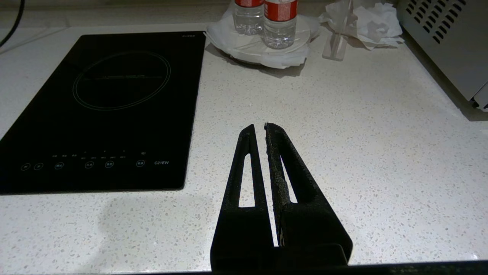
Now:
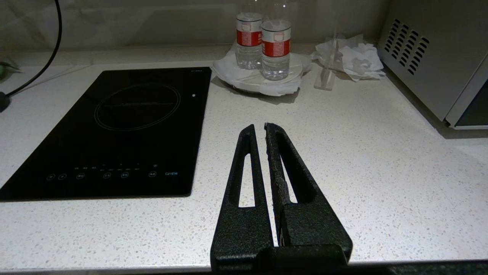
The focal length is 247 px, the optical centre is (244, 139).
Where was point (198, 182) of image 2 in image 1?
[192, 173]
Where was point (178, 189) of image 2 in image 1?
[170, 181]
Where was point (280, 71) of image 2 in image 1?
[285, 39]
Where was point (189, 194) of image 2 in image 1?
[182, 187]
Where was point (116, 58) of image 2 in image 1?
[96, 20]
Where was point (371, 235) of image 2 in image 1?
[383, 236]
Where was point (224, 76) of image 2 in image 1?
[220, 44]
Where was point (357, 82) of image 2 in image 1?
[372, 51]
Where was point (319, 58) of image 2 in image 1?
[328, 21]
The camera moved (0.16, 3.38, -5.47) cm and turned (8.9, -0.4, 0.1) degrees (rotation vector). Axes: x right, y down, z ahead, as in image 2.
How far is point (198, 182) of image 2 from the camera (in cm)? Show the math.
Match in image 1: (192, 173)
Lens distortion: small
With the camera's turn undone = (192, 173) rotated by (-8.9, 0.4, -0.1) degrees = (192, 213)
Shift in y = 213 - 182 = 31 px
Pixels from centre = 213 - 139 = 74 px
Depth = (focal length * move down - pixels from centre * move ahead) / shift = (247 * 3.38 - 74 * (-5.47)) / 31 = (834.86 - (-404.78)) / 31 = 1239.64 / 31 = 40.0 cm
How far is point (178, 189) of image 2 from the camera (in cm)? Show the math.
Match in image 1: (170, 181)
Lens distortion: small
With the camera's turn undone = (170, 181) rotated by (-8.9, 0.4, -0.1) degrees = (169, 222)
Shift in y = 222 - 189 = 33 px
Pixels from centre = 222 - 139 = 83 px
Depth = (focal length * move down - pixels from centre * move ahead) / shift = (247 * 3.38 - 83 * (-5.47)) / 33 = (834.86 - (-454.01)) / 33 = 1288.87 / 33 = 39.1 cm
